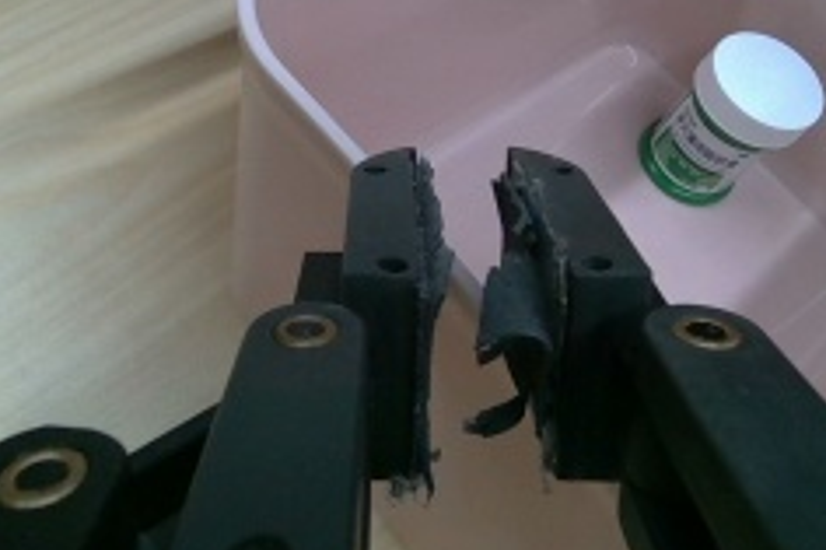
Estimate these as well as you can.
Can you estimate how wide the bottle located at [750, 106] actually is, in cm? 3.2cm
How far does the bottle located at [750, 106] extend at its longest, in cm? 6.6cm
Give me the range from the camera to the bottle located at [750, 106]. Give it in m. 0.242m
